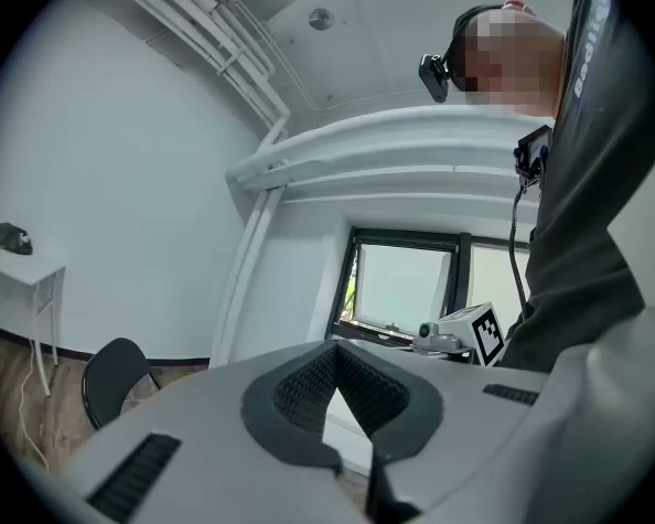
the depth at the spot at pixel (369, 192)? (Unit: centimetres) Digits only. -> 123.4
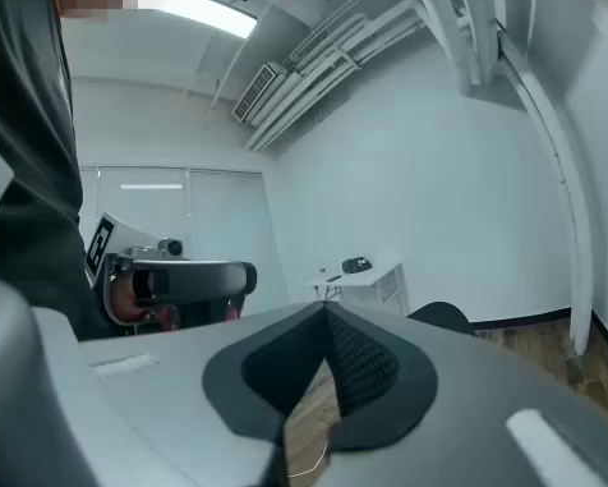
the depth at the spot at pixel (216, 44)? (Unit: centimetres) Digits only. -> 141.8
